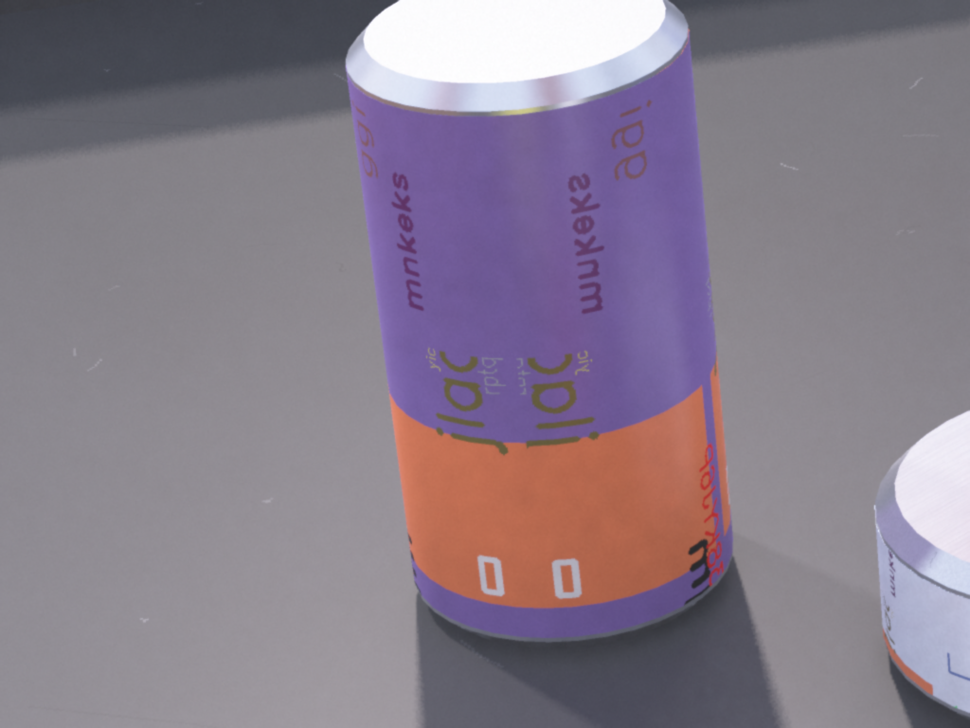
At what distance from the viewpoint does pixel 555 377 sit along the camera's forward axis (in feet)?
2.256

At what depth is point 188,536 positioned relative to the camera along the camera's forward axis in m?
0.777

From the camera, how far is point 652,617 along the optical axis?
0.716 m

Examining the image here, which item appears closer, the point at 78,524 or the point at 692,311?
the point at 692,311

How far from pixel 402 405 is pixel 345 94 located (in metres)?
0.294

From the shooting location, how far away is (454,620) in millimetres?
724

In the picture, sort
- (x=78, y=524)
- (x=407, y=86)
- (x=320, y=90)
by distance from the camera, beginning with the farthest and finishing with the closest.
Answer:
(x=320, y=90) → (x=78, y=524) → (x=407, y=86)

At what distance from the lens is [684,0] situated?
1029 millimetres

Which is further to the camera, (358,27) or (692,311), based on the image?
(358,27)

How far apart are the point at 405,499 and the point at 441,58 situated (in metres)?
0.098

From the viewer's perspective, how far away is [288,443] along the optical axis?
811 mm

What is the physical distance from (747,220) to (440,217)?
22.6 cm

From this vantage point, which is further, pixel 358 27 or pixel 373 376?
pixel 358 27

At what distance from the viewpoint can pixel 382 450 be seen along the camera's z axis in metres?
0.803

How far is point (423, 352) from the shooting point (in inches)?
27.40

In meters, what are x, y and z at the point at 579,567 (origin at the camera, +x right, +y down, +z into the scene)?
(0.018, 0.040, 0.706)

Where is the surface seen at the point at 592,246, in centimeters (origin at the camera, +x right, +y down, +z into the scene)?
(2.0, -2.2, 67.7)

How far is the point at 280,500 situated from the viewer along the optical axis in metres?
0.787

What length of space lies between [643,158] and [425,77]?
0.044 meters

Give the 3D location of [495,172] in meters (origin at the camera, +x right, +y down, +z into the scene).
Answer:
(0.002, -0.036, 0.669)

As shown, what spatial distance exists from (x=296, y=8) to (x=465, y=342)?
0.385 meters

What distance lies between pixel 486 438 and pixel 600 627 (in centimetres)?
4.7

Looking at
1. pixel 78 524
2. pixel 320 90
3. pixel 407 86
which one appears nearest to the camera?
pixel 407 86
